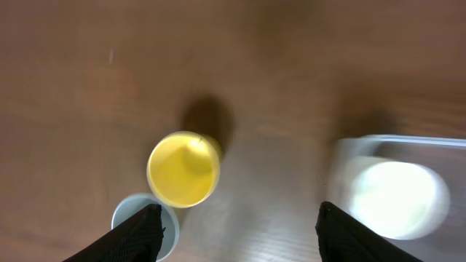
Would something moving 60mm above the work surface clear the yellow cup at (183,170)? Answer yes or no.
No

